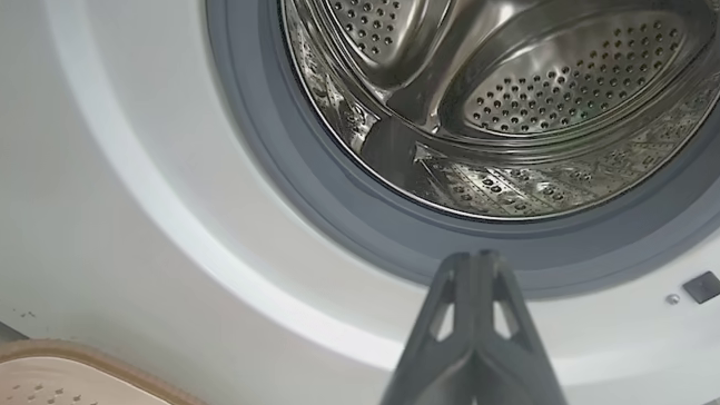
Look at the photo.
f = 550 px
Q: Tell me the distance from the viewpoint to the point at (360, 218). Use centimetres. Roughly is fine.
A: About 39 cm
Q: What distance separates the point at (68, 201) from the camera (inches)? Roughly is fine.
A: About 16 in
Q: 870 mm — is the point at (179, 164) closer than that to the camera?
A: Yes
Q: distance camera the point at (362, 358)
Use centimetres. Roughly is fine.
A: About 44 cm
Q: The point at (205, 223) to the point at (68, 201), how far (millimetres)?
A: About 87 mm
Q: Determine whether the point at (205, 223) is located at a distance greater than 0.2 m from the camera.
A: Yes
